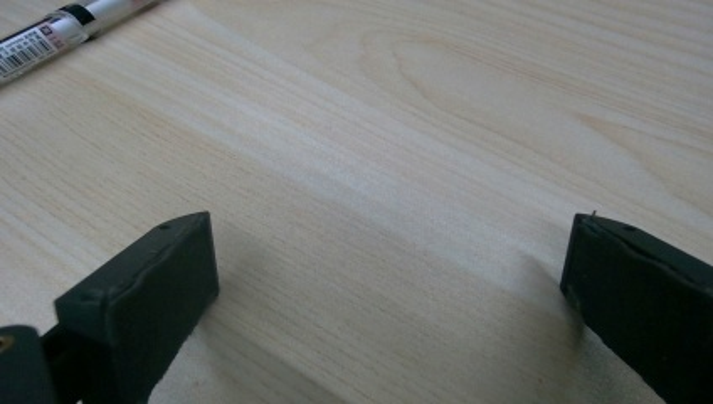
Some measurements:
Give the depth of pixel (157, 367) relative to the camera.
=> 63 millimetres or so.
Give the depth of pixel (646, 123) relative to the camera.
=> 124 millimetres or so.
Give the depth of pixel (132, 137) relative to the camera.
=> 121 millimetres or so.
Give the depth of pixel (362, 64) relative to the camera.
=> 136 millimetres or so.
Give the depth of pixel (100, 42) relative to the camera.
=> 141 millimetres or so.
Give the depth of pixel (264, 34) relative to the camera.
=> 144 millimetres or so.
